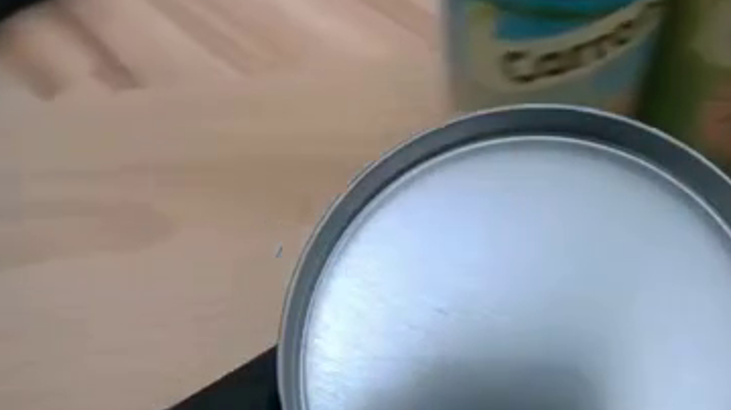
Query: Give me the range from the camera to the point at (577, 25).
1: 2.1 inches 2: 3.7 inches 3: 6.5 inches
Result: 3
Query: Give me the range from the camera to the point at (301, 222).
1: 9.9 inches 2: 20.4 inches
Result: 1
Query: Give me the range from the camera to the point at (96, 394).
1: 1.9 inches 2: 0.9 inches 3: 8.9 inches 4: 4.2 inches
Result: 3
